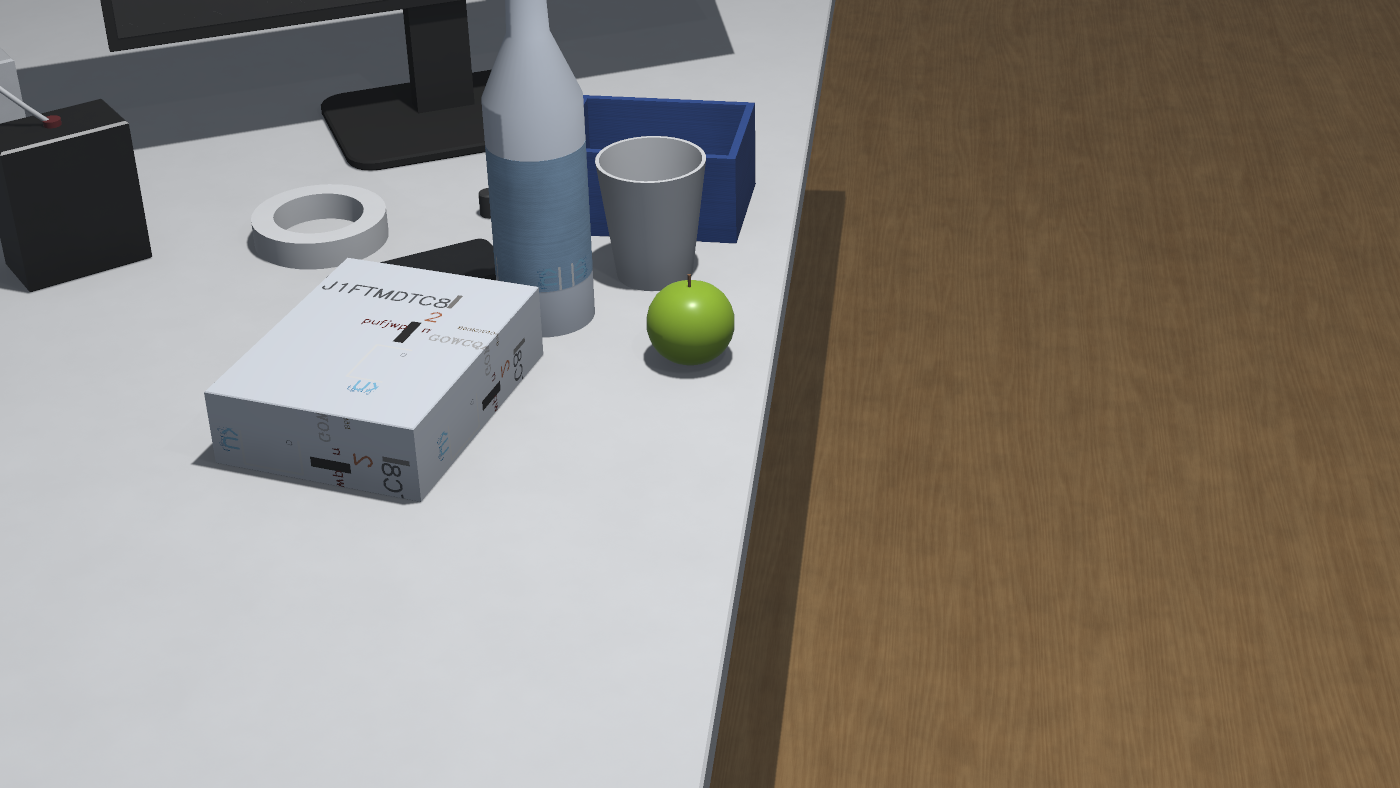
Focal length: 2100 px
distance from the box at <376, 378> to the cup at <652, 209>, in centimetres? Answer in a sentence.
Answer:
The box at <376, 378> and the cup at <652, 209> are 29 cm apart.
What is the depth value of the box at <376, 378>, in centimetres? Answer in a sentence.
Answer:
The depth at the box at <376, 378> is 147 cm.
What depth would a depth sensor at the camera report for the point at <454, 207>, in centimetres? Answer in a sentence.
Answer:
In this image, the depth of the point at <454, 207> is roughly 184 cm.
In terms of distance from the camera, does the monitor at <358, 117> exceed the cup at <652, 209>? Return a boolean.
Answer:
true
Compare the depth of the point at <138, 239> and the point at <1075, 325>; which is closer to the camera? Answer in a sentence.
Answer:
The point at <138, 239> and the point at <1075, 325> differ in depth, and the closer of them is the point at <138, 239>.
